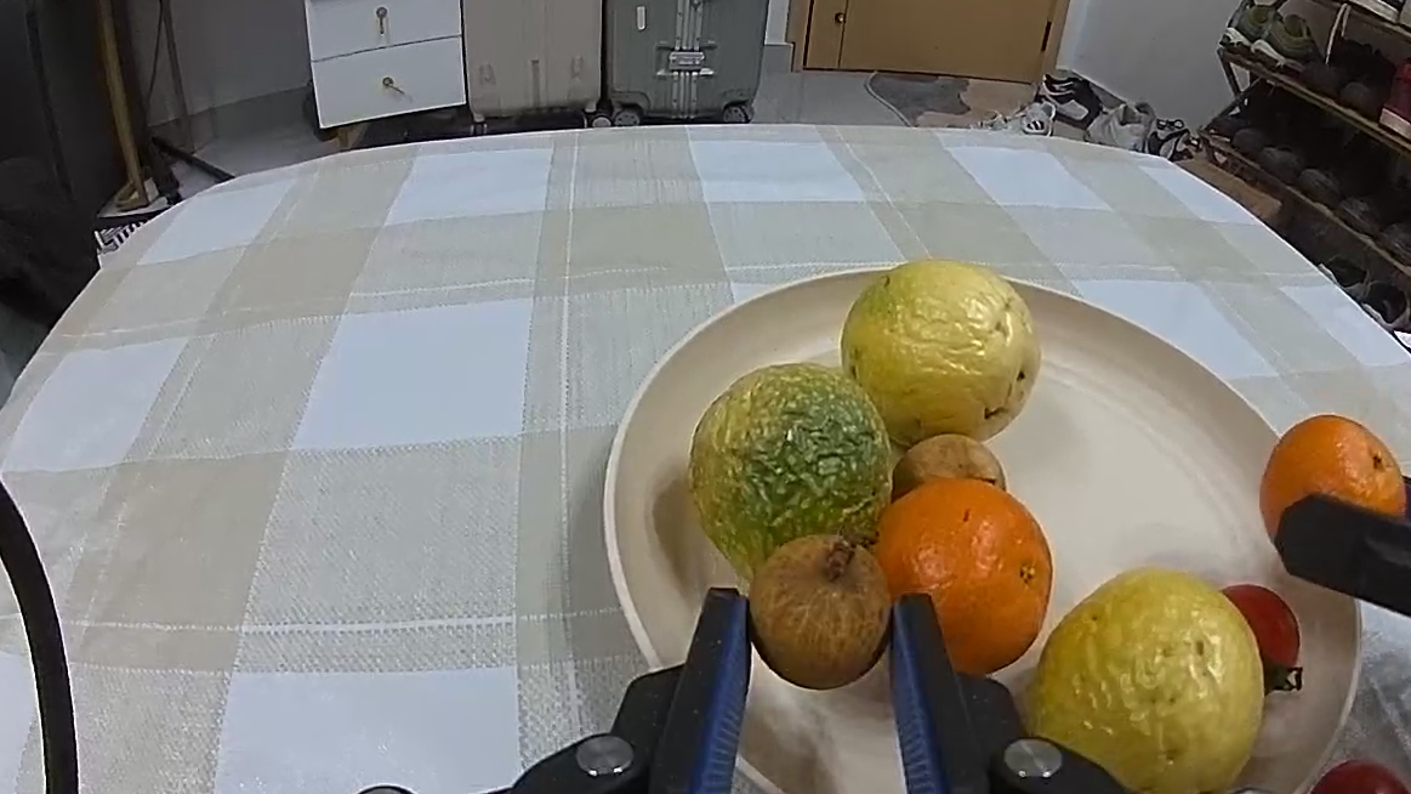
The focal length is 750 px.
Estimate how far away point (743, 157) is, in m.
0.37
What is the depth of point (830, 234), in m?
0.31
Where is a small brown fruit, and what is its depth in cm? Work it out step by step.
Location: (820, 599)
Edges: (820, 536), (820, 688)
Size in pixels = 688 − 536 = 152 px
True size ≈ 2.5 cm
Distance from the camera = focal length × true size ÷ size in pixels = 750 × 2.5 ÷ 152 = 12.3 cm
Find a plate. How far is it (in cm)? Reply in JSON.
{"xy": [1137, 455], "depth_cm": 22.1}
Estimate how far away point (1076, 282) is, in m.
0.32
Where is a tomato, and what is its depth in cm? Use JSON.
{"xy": [1278, 636], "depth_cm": 14.4}
